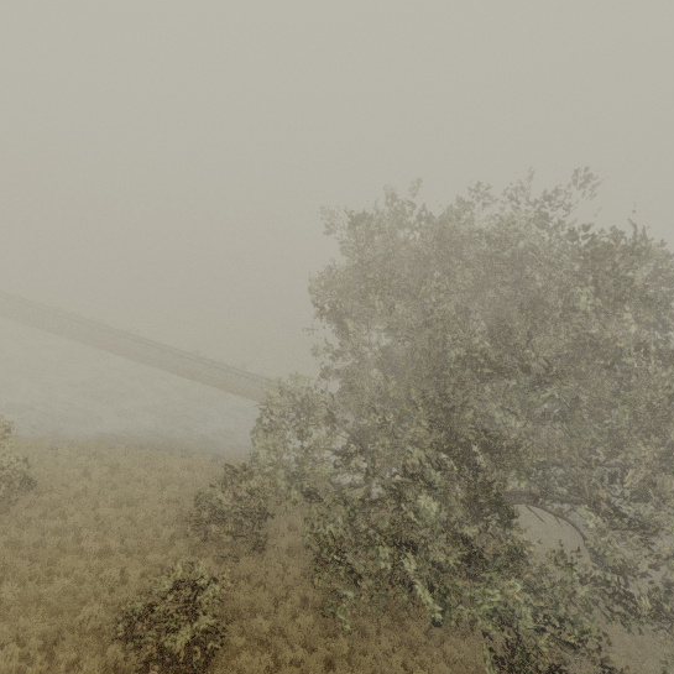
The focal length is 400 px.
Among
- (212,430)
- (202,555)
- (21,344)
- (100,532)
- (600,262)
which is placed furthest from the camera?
(21,344)

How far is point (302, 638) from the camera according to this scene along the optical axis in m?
12.4

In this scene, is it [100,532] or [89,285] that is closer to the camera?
[100,532]

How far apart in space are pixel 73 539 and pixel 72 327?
25844mm

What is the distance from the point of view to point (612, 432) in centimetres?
1266

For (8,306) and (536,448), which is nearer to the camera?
(536,448)

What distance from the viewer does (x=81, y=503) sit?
565 inches

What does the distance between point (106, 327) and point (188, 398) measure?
1399cm

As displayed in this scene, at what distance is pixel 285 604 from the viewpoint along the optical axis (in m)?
13.4

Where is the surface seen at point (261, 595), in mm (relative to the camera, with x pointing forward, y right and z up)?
(13387, -2578, -8696)

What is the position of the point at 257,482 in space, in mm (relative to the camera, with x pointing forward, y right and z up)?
(15149, -3075, -5589)

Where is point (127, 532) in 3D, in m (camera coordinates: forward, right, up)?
(13.69, -7.39, -6.88)

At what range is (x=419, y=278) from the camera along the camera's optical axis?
46.2 ft

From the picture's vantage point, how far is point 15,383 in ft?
72.9

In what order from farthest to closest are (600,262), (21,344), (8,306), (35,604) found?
1. (8,306)
2. (21,344)
3. (35,604)
4. (600,262)

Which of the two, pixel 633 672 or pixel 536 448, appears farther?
pixel 633 672

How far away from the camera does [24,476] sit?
517 inches

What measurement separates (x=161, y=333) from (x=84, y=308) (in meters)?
9.42

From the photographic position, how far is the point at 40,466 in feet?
51.3

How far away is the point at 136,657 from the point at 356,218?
1407 cm

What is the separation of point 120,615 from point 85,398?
51.5 ft

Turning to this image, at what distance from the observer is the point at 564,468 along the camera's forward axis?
12735mm
